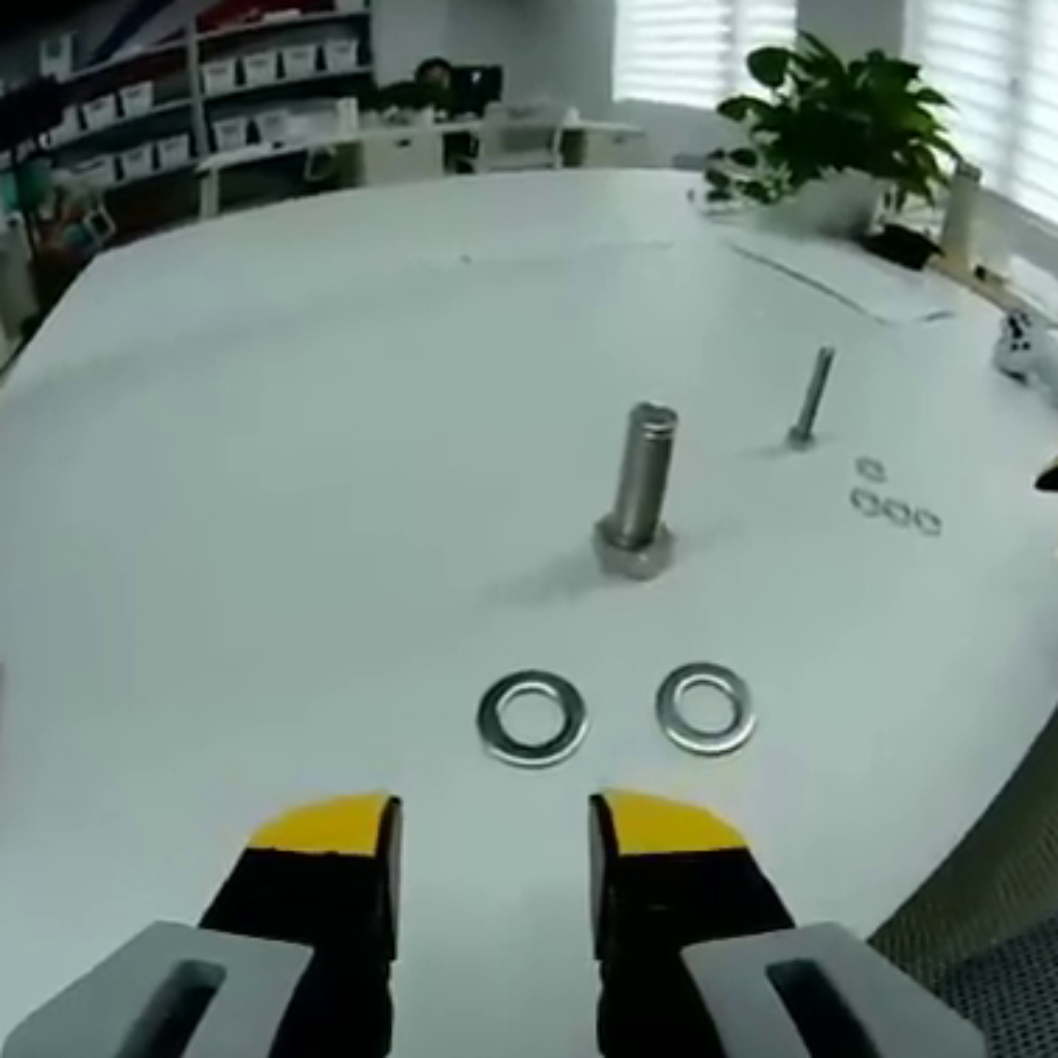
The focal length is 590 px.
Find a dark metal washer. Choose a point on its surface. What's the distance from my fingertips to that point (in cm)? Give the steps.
Where the fingertips would meet: at (474, 762), depth ≈ 12.4 cm
Dark metal washer: at (527, 681), depth ≈ 20.0 cm
Forward = object depth − fingertip depth = 20.0 − 12.4 = 7.6 cm
Right of the fingertips ≈ 1.7 cm
Down from the fingertips ≈ 0.0 cm
Straight-line distance = √(forward² + right² + down²) = √(7.6² + 1.7² + 0.0²) = 7.8 cm
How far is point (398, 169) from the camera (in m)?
2.506
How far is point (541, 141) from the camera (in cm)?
263.5
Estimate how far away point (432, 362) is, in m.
0.376
